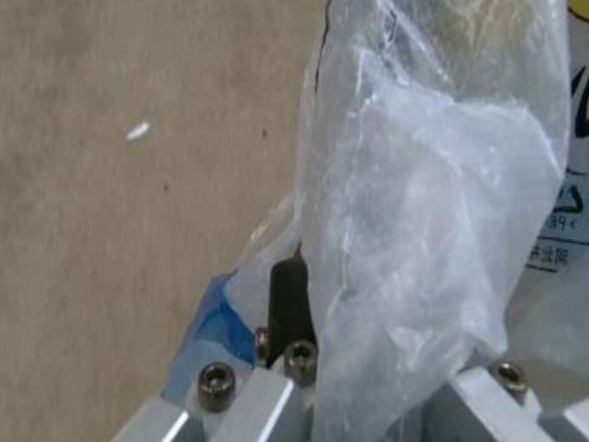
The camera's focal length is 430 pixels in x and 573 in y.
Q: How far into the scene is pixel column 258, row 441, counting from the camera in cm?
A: 7.3cm.
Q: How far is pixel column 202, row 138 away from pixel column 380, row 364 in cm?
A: 46.1cm.
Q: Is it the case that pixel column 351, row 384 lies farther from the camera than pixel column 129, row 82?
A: Nope.
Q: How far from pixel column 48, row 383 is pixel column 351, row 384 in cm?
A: 40.0cm.
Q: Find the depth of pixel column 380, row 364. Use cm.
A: 8.5cm.
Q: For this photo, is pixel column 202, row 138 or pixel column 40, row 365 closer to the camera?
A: Pixel column 40, row 365.
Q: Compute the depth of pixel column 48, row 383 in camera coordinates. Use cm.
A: 39.0cm.
